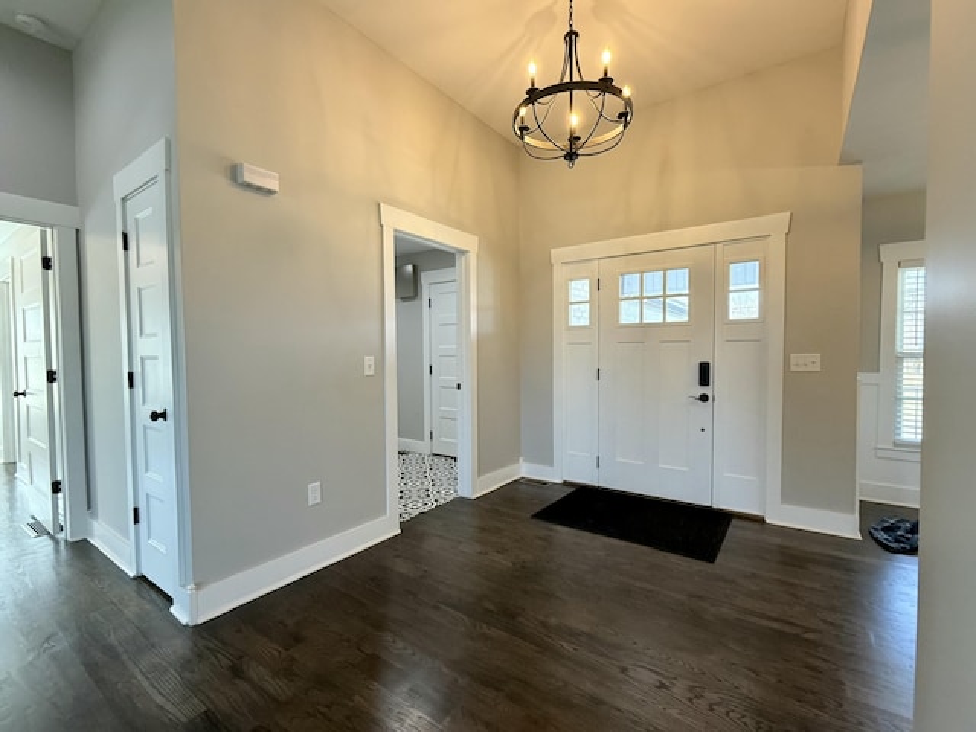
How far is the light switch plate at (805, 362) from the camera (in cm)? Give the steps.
Edge pixels: (789, 362), (821, 362)
True size ≈ 23.0 cm
Size in pixels = 821 − 789 = 32 px
Focal length ≈ 440 px
Distance = focal length × true size / size in pixels = 440 × 23.0 / 32 = 316.2 cm
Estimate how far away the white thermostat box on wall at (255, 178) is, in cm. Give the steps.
Edge pixels: (230, 170), (279, 185)
True size ≈ 26.7 cm
Size in pixels = √((279 − 230)² + (185 − 170)²) = 51 px
Distance = focal length × true size / size in pixels = 440 × 26.7 / 51 = 230.4 cm
